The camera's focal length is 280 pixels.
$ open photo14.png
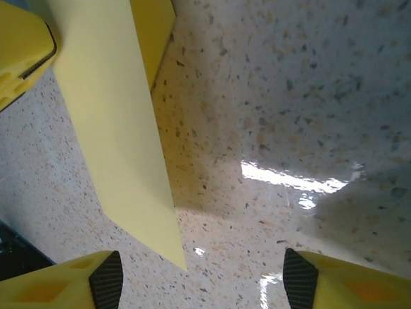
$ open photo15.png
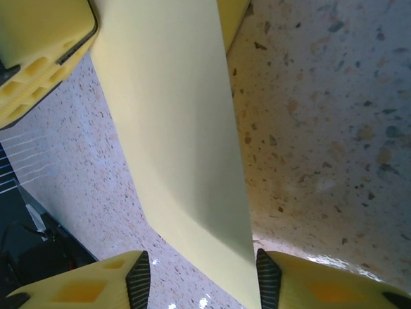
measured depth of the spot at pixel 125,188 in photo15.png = 19 centimetres
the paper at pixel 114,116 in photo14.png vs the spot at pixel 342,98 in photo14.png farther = the paper at pixel 114,116 in photo14.png
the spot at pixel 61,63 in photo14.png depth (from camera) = 14 centimetres
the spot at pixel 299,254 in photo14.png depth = 8 centimetres
